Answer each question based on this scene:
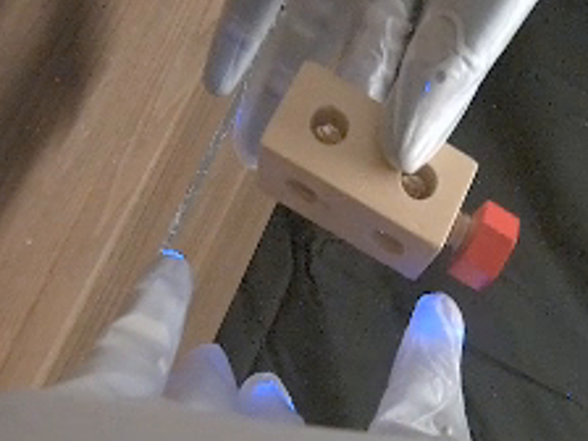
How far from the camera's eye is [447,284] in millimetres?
718

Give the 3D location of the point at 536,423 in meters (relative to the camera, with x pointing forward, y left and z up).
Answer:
(0.649, -0.295, -0.226)

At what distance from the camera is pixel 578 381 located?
0.672 metres

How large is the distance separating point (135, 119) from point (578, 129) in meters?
0.686

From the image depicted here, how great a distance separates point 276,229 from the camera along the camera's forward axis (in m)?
0.727

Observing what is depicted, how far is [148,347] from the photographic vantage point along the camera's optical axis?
0.129 meters

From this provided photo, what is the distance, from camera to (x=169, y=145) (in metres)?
0.386

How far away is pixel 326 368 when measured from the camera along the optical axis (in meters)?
0.668

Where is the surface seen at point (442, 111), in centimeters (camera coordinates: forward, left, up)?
(17.4, -4.4, 2.8)

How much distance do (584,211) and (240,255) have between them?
1.536 feet

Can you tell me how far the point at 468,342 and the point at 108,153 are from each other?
19.99 inches

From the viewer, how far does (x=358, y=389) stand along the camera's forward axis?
659mm

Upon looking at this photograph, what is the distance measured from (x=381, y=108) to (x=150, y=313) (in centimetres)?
9.3

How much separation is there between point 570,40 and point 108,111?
0.777 metres

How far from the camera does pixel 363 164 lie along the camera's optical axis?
18.0cm

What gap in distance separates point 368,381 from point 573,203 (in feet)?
1.207

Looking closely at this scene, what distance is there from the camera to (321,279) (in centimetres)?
71.1

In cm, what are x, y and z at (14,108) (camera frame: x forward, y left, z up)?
(25.0, 10.6, 3.7)
